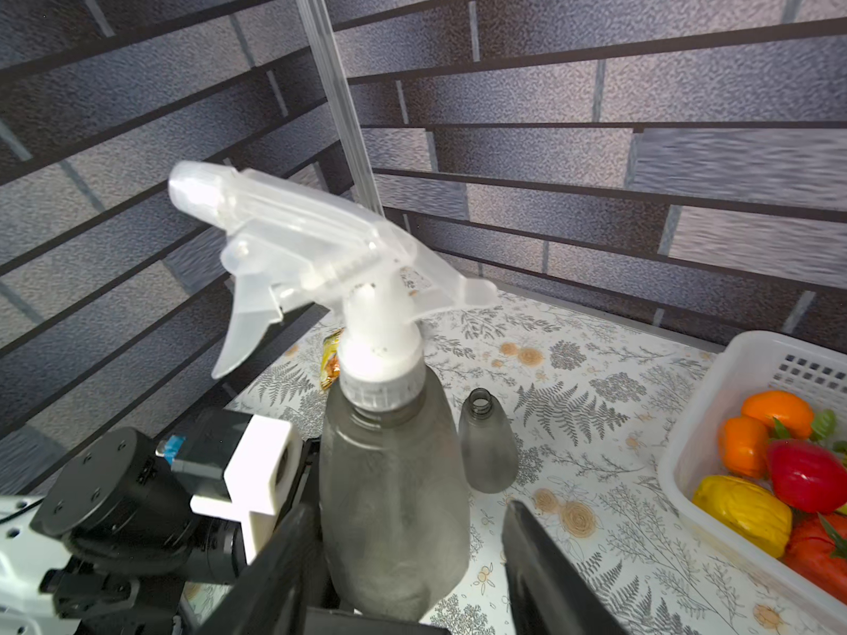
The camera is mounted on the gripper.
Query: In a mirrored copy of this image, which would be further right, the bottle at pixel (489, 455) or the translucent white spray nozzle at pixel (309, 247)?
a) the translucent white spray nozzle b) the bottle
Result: a)
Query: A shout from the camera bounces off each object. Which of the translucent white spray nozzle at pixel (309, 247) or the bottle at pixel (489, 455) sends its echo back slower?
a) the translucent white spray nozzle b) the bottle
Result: b)
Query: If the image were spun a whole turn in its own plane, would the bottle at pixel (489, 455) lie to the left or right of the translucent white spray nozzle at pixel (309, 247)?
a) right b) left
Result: a)
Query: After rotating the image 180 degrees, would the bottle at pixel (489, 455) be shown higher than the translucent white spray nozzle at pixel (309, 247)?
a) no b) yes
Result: b)
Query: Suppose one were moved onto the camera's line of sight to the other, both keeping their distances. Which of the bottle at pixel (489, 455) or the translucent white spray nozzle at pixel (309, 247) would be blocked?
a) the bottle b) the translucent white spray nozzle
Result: a)
